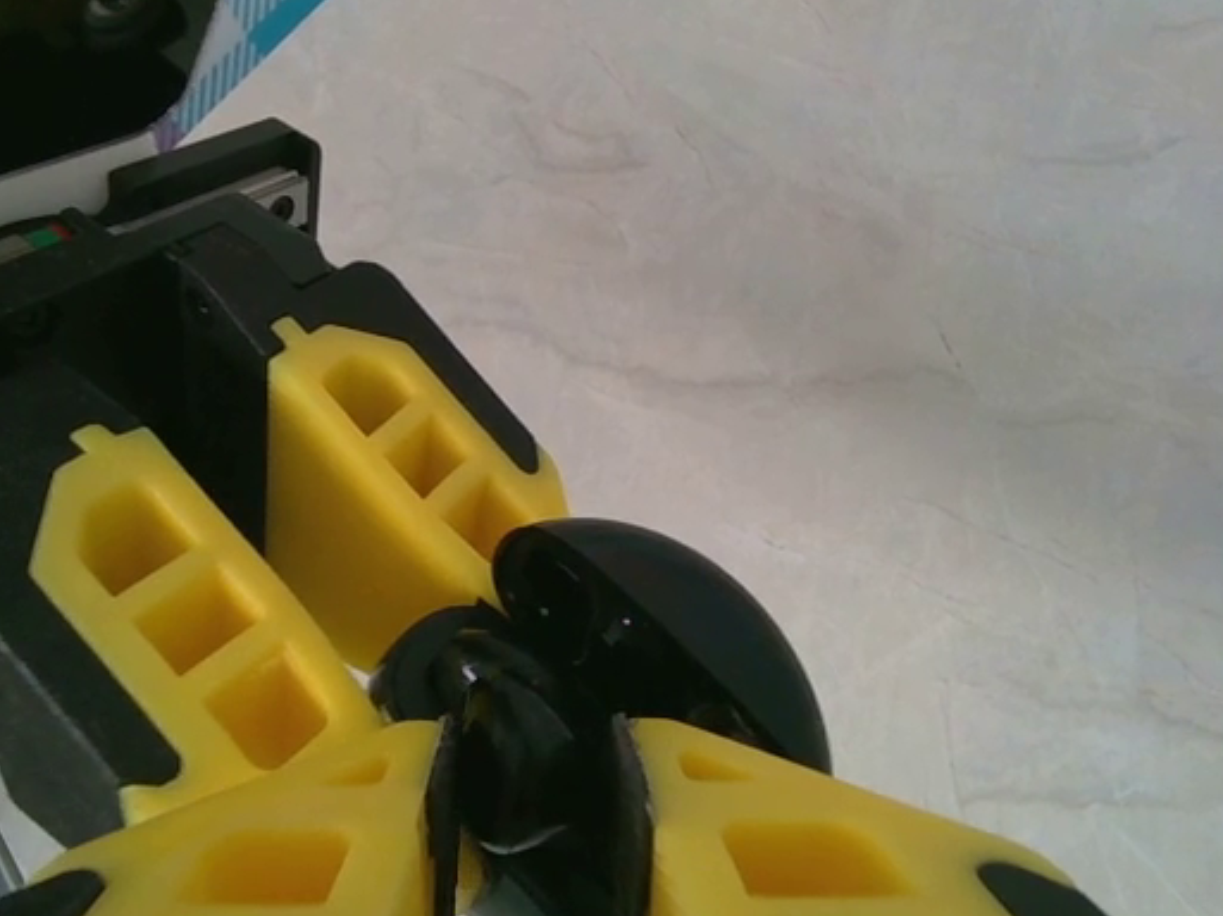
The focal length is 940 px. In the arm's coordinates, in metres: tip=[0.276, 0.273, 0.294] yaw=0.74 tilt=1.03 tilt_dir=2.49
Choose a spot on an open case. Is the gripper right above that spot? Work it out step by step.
Open case: pixel (685, 628)
Going straight down, the gripper lands at: (542, 775)
Offset right in the picture ≈ 0.016 m
Offset up in the picture ≈ 0.016 m
Picture right, in the arm's axes = (cos(yaw), sin(yaw)) = (cos(0.74), sin(0.74)) = (0.738, 0.674)
Picture up, in the arm's axes = (-sin(yaw), cos(yaw)) = (-0.674, 0.738)
Move = offset right × picture right + offset up × picture up = 0.016 × (0.738, 0.674) + 0.016 × (-0.674, 0.738) = (0.001, 0.023) m
Target = tip + move = (0.276, 0.273) + (0.001, 0.023) = (0.277, 0.296) m
Length of the move = √(0.001² + 0.023²) = 0.023 m
Lined up (within 0.02 m)? 0.023 ≥ 0.02, so no
